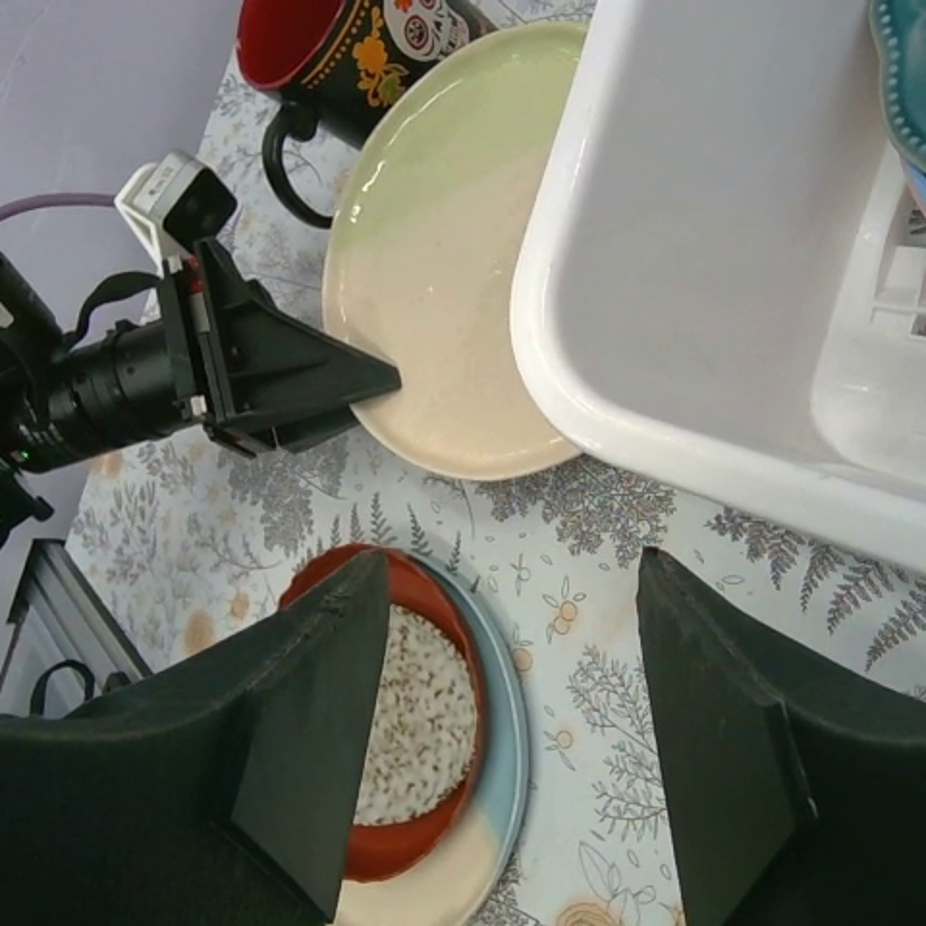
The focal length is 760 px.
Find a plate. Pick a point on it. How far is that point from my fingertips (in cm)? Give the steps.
Where the fingertips would meet: pixel (512, 569), depth ≈ 14.9 cm
Plate: pixel (431, 220), depth ≈ 37.9 cm
Forward = object depth − fingertip depth = 37.9 − 14.9 = 23.0 cm
Right of the fingertips ≈ -4.3 cm
Down from the fingertips ≈ -14.5 cm
Total distance = √(forward² + right² + down²) = √(23.0² + (-4.3)² + (-14.5)²) = 27.5 cm
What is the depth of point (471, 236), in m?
0.37
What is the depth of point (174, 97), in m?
0.66
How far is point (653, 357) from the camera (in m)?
0.20
